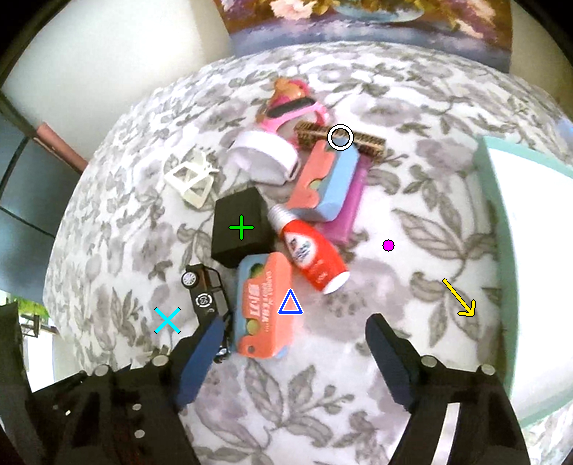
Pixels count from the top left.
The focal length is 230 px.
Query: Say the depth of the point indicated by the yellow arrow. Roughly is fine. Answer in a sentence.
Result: I'd estimate 111 millimeters.
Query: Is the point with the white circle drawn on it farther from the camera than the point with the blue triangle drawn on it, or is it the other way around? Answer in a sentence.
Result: The point with the white circle drawn on it sits farther back.
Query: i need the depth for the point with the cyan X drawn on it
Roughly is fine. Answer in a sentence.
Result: Its depth is about 177 millimeters.
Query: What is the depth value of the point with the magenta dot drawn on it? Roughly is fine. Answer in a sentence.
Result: It's 151 millimeters away.
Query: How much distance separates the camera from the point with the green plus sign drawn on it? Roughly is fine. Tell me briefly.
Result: Depth: 158 millimeters.
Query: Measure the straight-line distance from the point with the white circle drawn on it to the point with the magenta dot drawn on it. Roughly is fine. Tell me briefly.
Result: Roughly 96 millimeters.
